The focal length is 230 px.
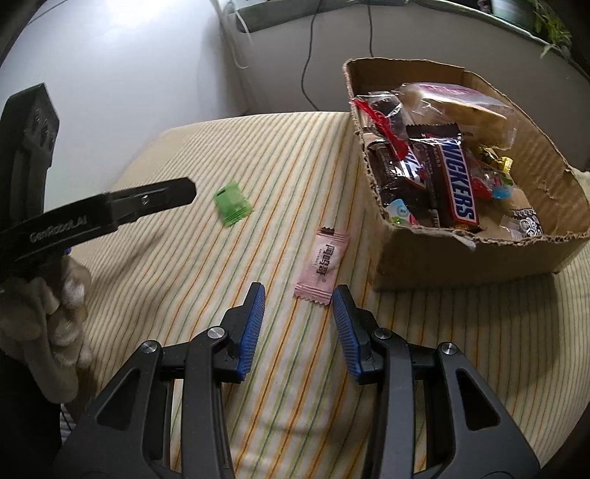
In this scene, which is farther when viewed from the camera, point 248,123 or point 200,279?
point 248,123

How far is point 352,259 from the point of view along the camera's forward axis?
0.137 m

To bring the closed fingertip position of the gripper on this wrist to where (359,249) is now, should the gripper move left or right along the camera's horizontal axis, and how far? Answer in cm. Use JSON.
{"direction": "right", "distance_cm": 3.9}

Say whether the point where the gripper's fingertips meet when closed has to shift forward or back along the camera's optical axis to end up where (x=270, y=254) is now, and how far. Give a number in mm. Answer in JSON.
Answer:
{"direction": "forward", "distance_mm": 21}

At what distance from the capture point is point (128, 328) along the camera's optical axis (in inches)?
5.17

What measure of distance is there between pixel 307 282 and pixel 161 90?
0.470 m

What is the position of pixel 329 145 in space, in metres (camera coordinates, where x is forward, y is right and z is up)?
(0.208, 0.032, 0.085)

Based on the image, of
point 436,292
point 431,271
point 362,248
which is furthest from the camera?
point 362,248

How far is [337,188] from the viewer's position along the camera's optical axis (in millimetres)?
173

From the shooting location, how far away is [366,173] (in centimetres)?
8.9

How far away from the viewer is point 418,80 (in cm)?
20.9

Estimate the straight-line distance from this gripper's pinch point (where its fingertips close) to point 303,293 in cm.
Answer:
0.3

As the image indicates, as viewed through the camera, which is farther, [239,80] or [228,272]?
[239,80]

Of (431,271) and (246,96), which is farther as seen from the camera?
(246,96)

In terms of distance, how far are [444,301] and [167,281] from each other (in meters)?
0.190

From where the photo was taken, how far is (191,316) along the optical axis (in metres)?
0.132

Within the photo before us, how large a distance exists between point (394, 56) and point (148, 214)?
547 millimetres

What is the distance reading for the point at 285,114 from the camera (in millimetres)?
267

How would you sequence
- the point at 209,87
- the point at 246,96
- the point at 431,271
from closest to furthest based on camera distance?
the point at 431,271 < the point at 209,87 < the point at 246,96

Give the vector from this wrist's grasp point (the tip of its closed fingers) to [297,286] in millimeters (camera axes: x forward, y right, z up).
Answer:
(4, 0, 5)

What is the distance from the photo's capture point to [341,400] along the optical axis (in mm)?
89

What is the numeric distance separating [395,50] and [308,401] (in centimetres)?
59.0

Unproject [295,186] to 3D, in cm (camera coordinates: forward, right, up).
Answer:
(18.3, -0.1, 3.7)

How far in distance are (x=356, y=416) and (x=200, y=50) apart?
657 millimetres

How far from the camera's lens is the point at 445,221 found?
0.363 feet

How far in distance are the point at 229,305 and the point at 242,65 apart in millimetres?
623

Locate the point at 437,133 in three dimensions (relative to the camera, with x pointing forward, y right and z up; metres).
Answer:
(0.114, 0.090, 0.063)
